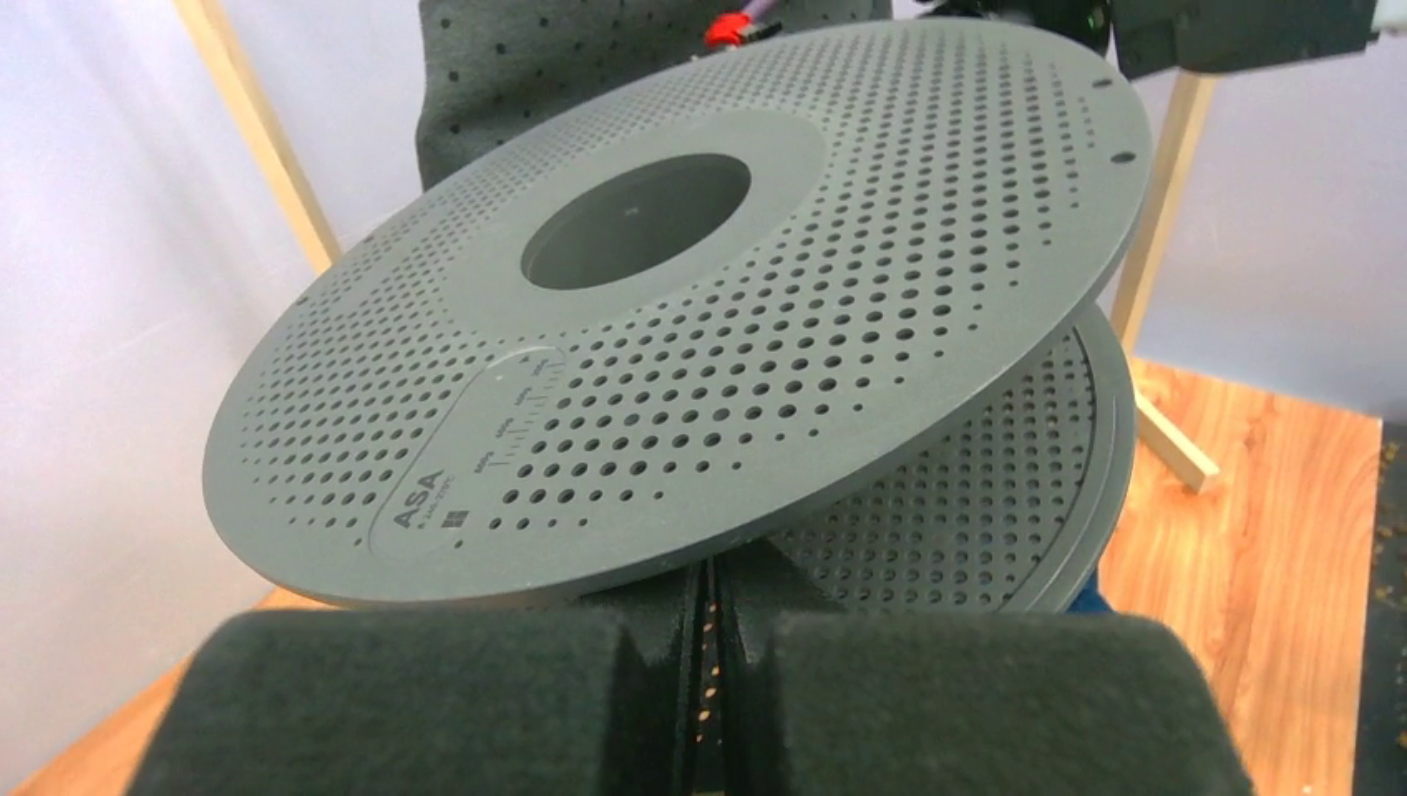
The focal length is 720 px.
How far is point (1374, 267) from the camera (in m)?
0.592
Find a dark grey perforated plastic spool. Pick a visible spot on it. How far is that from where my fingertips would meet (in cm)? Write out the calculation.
Where the fingertips would meet: pixel (712, 494), depth: about 14.9 cm
Dark grey perforated plastic spool: pixel (500, 440), depth: about 11.0 cm
Ahead = object depth - fingertip depth = 11.0 - 14.9 = -3.9 cm
Right of the fingertips: about -3.3 cm
Down from the fingertips: about -1.3 cm
Total distance = sqrt(ahead^2 + right^2 + down^2) = sqrt((-3.9)^2 + (-3.3)^2 + (-1.3)^2) = 5.3 cm
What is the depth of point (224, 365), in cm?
51.5
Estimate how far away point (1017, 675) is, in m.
0.032
